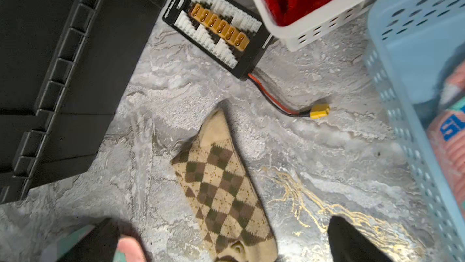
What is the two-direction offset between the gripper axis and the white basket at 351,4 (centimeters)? 8.5 cm to the right and 7.9 cm up.
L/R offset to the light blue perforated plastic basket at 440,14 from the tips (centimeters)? 17.5 cm to the right.
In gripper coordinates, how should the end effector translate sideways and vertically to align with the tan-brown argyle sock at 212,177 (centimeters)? 1.8 cm to the left and 10.2 cm down.
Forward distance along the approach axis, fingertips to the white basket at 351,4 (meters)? About 0.103 m.
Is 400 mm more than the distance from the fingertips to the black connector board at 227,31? Yes.
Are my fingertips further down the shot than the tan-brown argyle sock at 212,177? Yes.
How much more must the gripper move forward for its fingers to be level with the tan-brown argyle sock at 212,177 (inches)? About 5.5 in.
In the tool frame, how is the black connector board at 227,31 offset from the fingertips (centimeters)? 0.1 cm to the left, 4.6 cm up and 20.2 cm forward.
